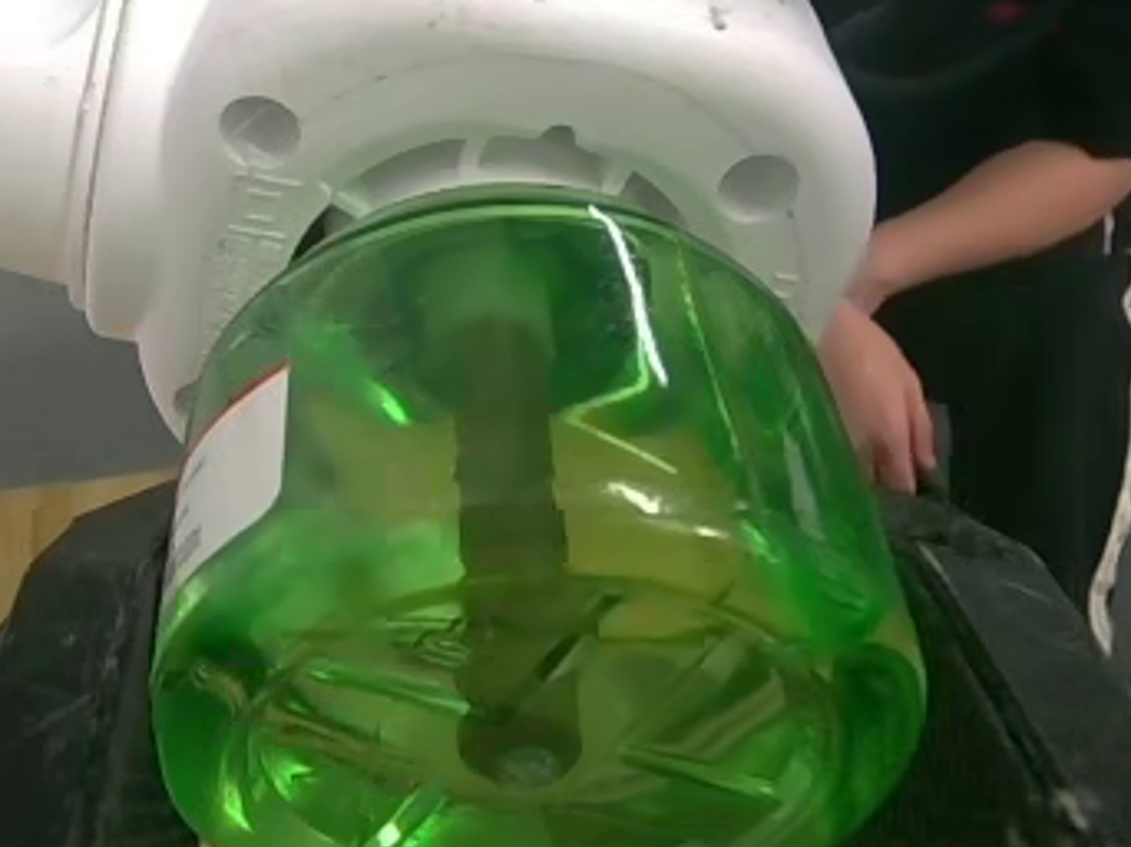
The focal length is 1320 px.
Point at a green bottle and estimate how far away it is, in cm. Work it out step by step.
Location: (537, 643)
Endpoints: (170, 564), (891, 564)
Size in the image = 891 - 170 = 721 px
Actual size ≈ 3.7 cm
Distance from the camera = focal length × actual size / size in the image = 1320 × 3.7 / 721 = 6.8 cm
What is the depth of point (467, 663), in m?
0.065
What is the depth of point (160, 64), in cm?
9.9
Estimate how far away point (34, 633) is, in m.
0.072
